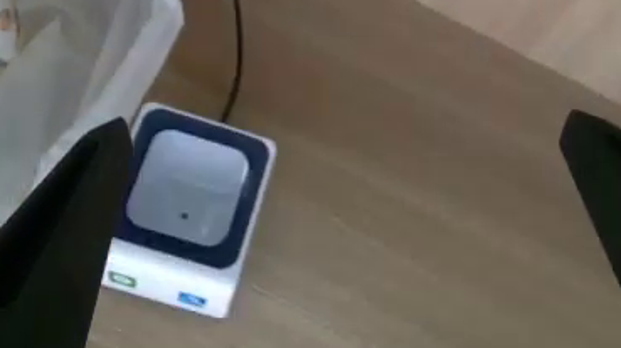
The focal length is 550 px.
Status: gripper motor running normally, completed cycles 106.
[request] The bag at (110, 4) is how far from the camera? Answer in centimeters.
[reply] 45.3 centimetres
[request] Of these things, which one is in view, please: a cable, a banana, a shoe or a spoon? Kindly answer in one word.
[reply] Cable
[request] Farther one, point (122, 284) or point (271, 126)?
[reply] Point (271, 126)
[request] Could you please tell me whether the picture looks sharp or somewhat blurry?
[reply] The picture looks somewhat soft and blurry.
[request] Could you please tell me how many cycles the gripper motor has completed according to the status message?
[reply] 106 cycles
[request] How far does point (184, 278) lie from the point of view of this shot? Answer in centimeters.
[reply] 37.7 centimetres
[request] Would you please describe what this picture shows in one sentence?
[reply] Between two black gripper fingers, a white and dark blue device with a black cable sits on a wood-toned surface, next to a translucent whitish bag.
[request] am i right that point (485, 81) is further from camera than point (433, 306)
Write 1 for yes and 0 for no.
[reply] 1
